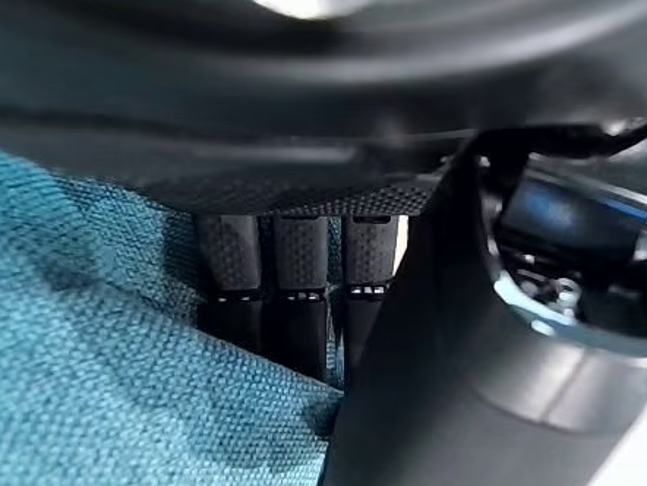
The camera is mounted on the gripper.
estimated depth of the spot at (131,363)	82 mm
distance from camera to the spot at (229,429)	84 mm
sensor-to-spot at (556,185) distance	58 mm
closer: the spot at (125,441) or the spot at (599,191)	The spot at (599,191)
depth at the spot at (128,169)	66 mm
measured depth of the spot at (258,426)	88 mm
